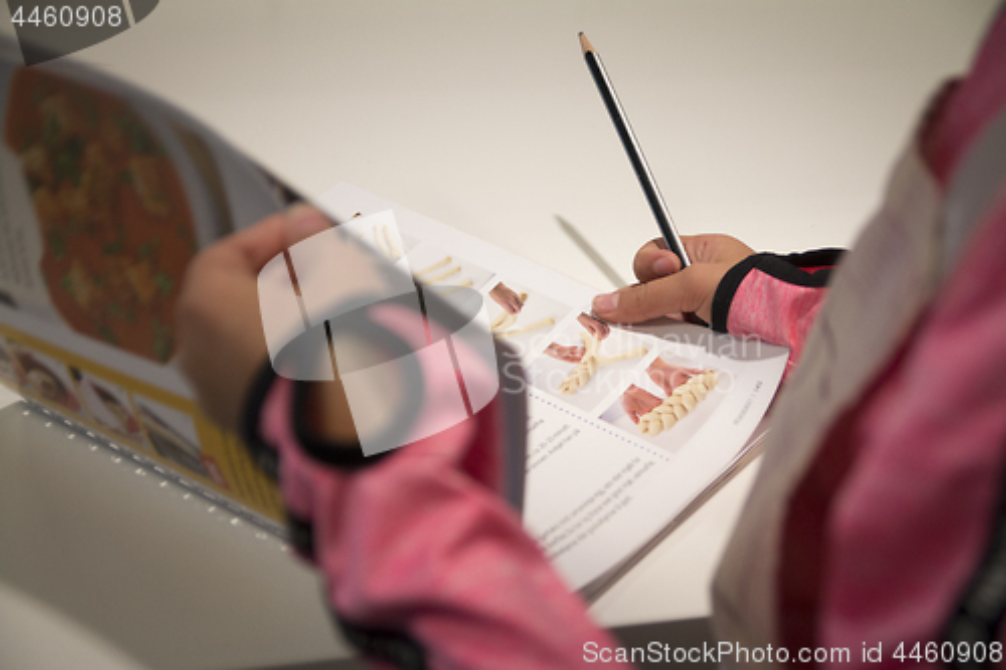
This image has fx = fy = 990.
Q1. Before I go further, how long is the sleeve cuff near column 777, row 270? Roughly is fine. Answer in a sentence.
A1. The actual length of the sleeve cuff near column 777, row 270 is close to 3 in.

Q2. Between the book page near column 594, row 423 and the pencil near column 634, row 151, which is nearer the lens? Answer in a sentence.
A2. Weighing the pencil near column 634, row 151 against the book page near column 594, row 423 for camera distance, the nearer is the book page.

